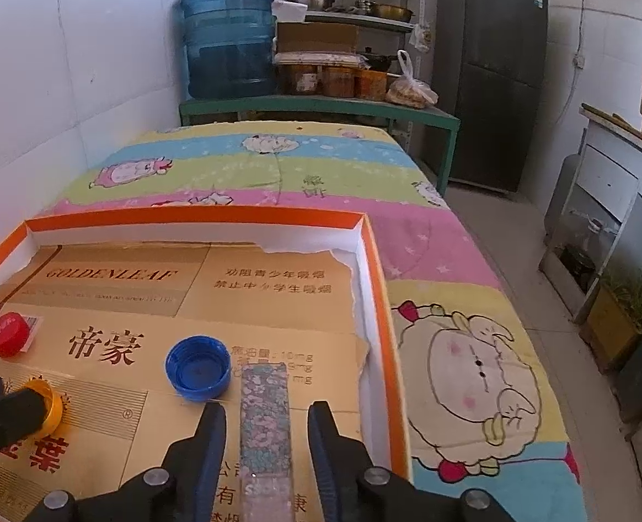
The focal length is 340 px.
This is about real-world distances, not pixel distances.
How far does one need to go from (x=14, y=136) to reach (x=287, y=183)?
0.352 meters

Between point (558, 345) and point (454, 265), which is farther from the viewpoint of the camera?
point (558, 345)

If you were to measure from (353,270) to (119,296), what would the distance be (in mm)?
156

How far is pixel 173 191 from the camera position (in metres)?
0.337

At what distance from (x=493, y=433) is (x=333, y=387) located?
0.293 feet

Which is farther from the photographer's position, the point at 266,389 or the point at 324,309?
the point at 324,309

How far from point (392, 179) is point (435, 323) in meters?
0.246

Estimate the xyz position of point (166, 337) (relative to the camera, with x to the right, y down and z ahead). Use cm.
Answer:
(-8.2, 4.0, 16.5)

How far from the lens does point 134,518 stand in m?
0.048

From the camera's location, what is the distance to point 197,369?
14.7cm

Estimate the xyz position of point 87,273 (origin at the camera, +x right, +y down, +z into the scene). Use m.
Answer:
(-0.172, 0.003, 0.210)

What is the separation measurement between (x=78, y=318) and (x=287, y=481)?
161mm

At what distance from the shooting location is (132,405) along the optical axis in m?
0.130

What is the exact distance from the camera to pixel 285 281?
217 millimetres

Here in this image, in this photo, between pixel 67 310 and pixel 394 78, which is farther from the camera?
pixel 394 78

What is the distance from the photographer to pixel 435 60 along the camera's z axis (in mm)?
1742

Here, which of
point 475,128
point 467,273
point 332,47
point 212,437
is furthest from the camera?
point 475,128

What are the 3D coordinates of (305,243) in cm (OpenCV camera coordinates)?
(-1.1, -1.3, 24.5)

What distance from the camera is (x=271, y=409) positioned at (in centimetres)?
12.2

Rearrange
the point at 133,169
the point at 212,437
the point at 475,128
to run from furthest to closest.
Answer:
the point at 475,128
the point at 133,169
the point at 212,437

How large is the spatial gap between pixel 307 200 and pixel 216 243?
11.4 cm

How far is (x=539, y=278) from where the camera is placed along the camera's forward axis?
1245 millimetres

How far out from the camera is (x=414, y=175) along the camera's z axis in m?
0.432
